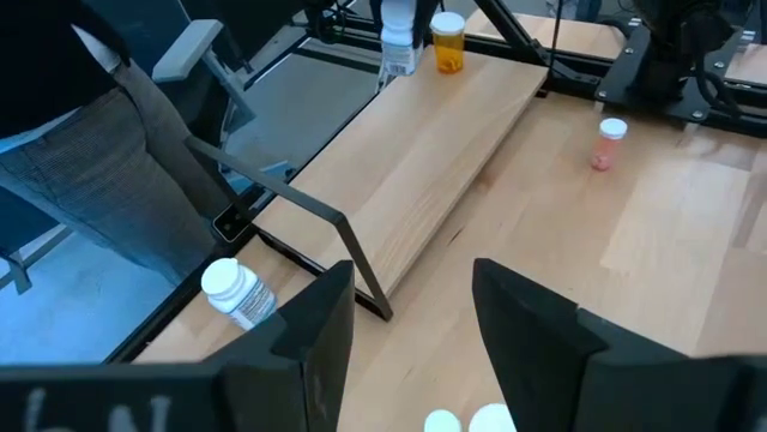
1. If this photo were flipped vertically, which side of the wide white cap at pixel (222, 276) would the white round bottle cap at pixel (448, 23) appear on, left or right?
right
2. Suppose a caption reads 'the wide white cap at pixel (222, 276) appears on the right side of the white round bottle cap at pixel (448, 23)'. Is the caption in error?
yes
